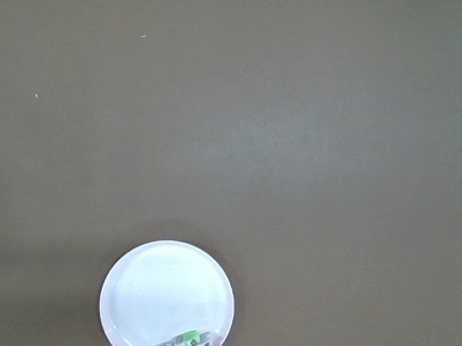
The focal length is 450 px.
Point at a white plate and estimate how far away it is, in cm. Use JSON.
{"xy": [166, 292], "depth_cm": 62.7}
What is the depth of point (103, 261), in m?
0.627
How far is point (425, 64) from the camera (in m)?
0.628
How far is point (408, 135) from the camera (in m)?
0.632
